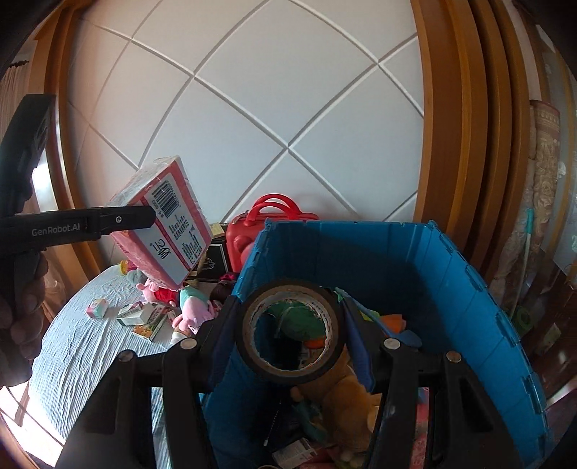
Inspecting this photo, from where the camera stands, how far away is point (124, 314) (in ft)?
1.83

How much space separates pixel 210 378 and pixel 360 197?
745 millimetres

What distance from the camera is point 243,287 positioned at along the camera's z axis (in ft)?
0.99

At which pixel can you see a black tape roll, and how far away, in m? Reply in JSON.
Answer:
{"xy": [290, 332], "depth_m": 0.332}

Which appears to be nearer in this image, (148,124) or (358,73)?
(358,73)

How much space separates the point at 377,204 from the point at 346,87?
0.41 metres

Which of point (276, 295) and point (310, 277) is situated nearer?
point (276, 295)

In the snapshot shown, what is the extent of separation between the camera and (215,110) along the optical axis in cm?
60.0

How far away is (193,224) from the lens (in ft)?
0.72

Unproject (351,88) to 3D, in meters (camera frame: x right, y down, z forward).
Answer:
(0.196, -0.481, 0.541)

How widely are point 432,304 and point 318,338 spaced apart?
0.28 m

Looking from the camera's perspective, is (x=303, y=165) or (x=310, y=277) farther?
(x=303, y=165)

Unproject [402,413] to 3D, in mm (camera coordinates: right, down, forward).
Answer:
(32, 48, 43)

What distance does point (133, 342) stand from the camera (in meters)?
0.53

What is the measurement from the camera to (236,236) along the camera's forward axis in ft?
2.13

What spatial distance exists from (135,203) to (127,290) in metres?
0.84

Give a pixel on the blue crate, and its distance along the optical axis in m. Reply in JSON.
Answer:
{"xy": [451, 289], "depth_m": 0.340}

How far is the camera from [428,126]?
1.610 ft

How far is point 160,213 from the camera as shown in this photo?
0.17m
